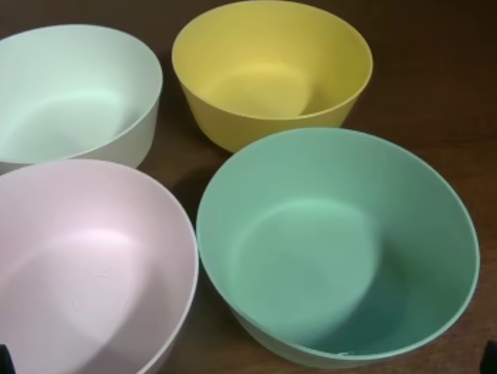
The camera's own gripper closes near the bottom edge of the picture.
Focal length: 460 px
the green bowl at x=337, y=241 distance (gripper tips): 6.4 inches
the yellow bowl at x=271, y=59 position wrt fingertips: right: 0.9 inches, up: 1.0 inches and forward: 10.9 inches
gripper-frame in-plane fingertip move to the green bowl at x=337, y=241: right: 2.1 inches and down: 2.0 inches
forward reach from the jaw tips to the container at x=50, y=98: 9.3 inches
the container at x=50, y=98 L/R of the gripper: left
